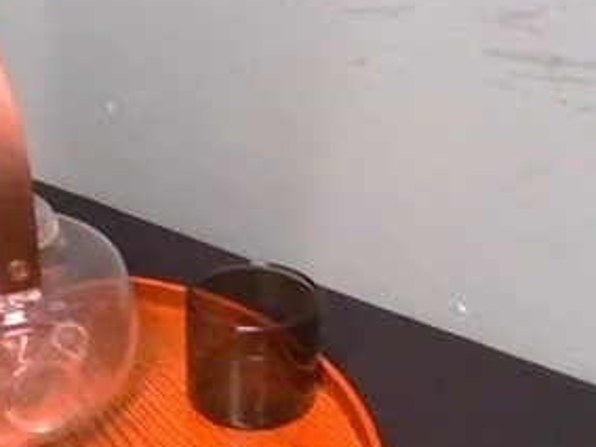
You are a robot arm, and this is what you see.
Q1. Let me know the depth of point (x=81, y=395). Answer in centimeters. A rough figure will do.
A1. I'd estimate 36 centimeters.

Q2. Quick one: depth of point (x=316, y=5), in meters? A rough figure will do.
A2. The depth is 0.50 meters.

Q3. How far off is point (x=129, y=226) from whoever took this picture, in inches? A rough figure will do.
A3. Its depth is about 24 inches.

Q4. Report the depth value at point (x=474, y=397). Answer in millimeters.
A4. The camera is 437 millimeters from point (x=474, y=397).

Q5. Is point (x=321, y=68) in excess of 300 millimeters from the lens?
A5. yes

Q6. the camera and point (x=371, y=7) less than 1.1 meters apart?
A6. yes

